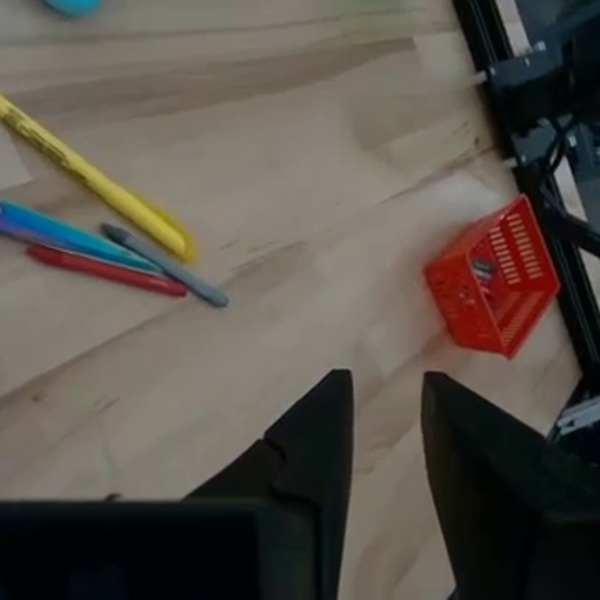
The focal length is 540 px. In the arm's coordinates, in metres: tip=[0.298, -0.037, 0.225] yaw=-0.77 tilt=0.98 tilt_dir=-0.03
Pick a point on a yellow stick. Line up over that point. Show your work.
Yellow stick: at (82, 172)
Where the gripper would land: (13, 423)
Offset right in the image ≈ 0.013 m
Offset up in the image ≈ 0.135 m
Image right, in the arm's axes = (cos(yaw), sin(yaw)) = (cos(-0.77), sin(-0.77)) = (0.718, -0.696)
Image up, in the arm's axes = (-sin(yaw), cos(yaw)) = (0.696, 0.718)
Move = offset right * image right + offset up * image up = 0.013 * (0.718, -0.696) + 0.135 * (0.696, 0.718) = (0.103, 0.088) m
New position = tip + move = (0.298, -0.037) + (0.103, 0.088) = (0.401, 0.051) m
Length of the move = sqrt(0.103^2 + 0.088^2) = 0.135 m
Lined up before the move (within 0.02 m)? 0.135 >= 0.02, so no
